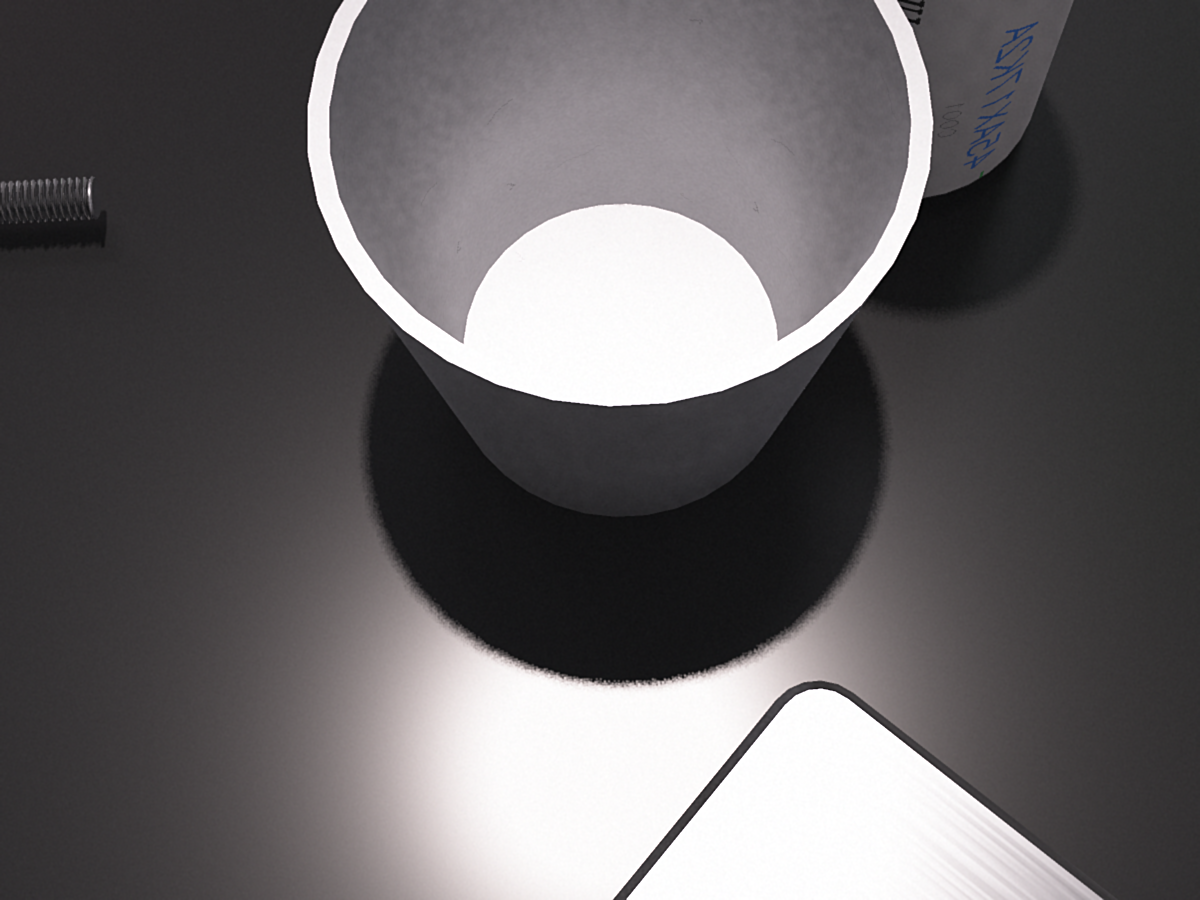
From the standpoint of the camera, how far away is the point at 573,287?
38.3 centimetres

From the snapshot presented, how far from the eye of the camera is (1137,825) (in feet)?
1.157

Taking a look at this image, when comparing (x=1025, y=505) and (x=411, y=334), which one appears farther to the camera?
(x=1025, y=505)

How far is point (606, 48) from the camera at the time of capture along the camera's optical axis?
1.150 ft

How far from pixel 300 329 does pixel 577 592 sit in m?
0.071

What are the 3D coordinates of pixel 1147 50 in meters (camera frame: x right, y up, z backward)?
(0.104, 0.076, -0.403)

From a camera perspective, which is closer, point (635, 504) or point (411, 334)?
point (411, 334)

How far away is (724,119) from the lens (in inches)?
14.14

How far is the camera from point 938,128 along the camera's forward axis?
0.363m

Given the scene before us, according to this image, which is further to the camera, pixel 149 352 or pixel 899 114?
pixel 149 352

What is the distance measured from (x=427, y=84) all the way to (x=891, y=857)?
14.4 centimetres

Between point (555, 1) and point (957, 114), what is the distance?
7.2cm

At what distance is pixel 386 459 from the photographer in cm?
37.7

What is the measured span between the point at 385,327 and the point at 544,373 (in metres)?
0.031

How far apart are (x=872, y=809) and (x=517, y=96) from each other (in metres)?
0.131

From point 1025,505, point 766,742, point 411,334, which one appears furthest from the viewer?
point 1025,505

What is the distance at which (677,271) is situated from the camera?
0.384m

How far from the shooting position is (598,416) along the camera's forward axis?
293 millimetres

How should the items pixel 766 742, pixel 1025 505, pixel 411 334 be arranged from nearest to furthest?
pixel 411 334
pixel 766 742
pixel 1025 505

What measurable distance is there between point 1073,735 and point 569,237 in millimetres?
125

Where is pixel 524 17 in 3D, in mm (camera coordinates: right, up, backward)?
(-12, 69, -339)

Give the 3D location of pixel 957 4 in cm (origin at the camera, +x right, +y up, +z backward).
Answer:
(5.5, 6.9, -32.6)

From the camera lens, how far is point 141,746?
359 mm
